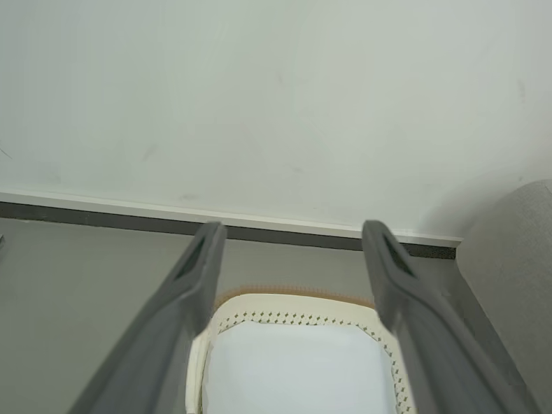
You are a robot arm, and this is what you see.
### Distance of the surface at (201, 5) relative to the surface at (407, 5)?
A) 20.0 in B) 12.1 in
B

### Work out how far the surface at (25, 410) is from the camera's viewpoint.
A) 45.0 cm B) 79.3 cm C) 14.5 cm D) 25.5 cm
A

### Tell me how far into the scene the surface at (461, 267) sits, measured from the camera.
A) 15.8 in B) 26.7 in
B

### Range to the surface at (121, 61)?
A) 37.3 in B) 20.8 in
B

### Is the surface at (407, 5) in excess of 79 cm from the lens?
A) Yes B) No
B

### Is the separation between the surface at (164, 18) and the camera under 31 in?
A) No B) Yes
B

